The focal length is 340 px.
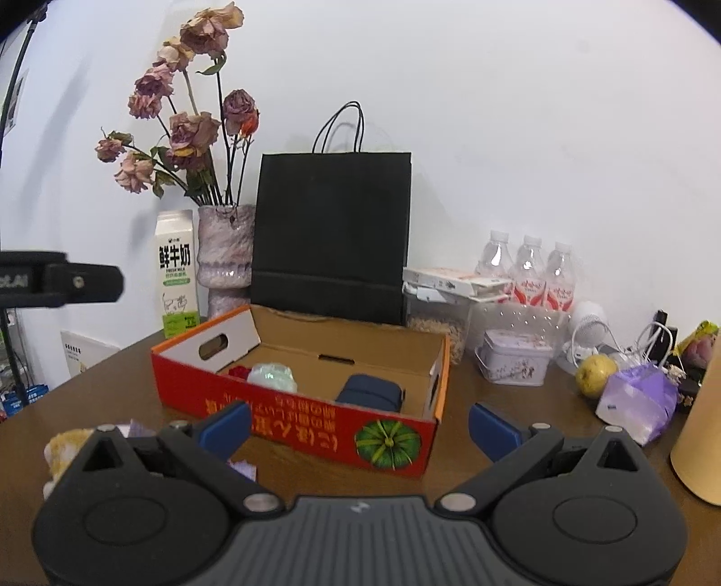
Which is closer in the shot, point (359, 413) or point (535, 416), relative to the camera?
point (359, 413)

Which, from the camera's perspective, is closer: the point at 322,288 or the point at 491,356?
the point at 491,356

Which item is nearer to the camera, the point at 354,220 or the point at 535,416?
the point at 535,416

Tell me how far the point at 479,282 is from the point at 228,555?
0.448 m

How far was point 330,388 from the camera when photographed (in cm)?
44.7

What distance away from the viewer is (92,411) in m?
0.314

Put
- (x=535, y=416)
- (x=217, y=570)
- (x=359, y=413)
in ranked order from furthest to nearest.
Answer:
1. (x=535, y=416)
2. (x=359, y=413)
3. (x=217, y=570)

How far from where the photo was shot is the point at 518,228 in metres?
0.534

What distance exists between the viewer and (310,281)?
52.2cm

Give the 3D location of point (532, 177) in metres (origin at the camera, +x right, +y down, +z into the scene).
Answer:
(0.307, -0.265, 0.499)

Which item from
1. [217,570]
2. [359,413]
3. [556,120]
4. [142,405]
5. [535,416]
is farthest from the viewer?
[556,120]

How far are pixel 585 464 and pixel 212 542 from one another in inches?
3.11

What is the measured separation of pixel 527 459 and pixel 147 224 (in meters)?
0.888

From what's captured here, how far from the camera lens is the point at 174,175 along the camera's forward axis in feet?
1.634

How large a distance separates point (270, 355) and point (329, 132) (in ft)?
1.371

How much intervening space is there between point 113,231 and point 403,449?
3.015 ft

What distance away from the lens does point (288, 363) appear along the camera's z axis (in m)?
0.503

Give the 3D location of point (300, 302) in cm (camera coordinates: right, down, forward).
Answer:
(-9.8, -3.8, 53.5)

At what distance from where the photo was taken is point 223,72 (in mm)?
537

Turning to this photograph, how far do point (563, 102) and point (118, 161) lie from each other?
1060mm

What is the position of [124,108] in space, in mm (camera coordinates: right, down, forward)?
(-653, -598, 600)

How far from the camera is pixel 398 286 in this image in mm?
490

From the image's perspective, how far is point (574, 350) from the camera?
0.513m
